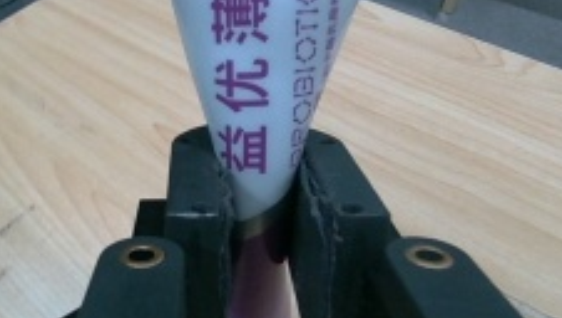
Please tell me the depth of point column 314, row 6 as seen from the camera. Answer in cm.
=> 7.5
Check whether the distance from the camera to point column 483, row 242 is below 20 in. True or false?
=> True
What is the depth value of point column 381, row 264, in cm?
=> 7.5
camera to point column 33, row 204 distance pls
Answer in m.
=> 0.263
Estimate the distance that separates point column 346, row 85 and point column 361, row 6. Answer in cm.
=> 8.6
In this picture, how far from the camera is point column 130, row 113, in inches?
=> 12.1
